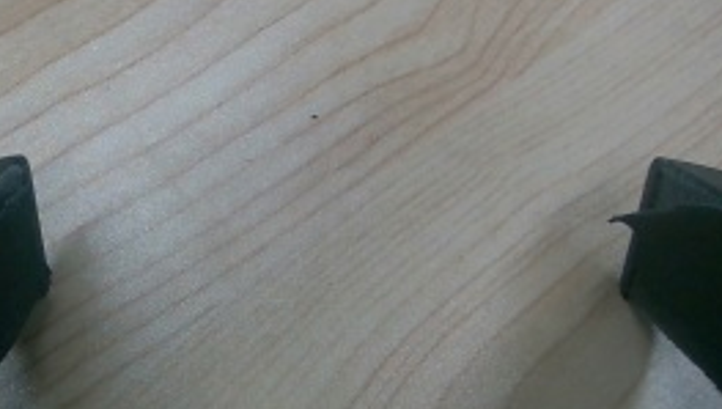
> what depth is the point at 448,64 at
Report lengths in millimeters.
113 millimeters.
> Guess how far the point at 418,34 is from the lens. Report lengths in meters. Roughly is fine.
0.11 meters.
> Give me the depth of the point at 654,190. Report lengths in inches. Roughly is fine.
4 inches.
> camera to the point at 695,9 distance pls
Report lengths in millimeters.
124 millimeters.
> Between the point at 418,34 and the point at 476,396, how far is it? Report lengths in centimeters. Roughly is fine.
7 centimeters.
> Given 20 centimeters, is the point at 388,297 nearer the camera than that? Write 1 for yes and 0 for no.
1
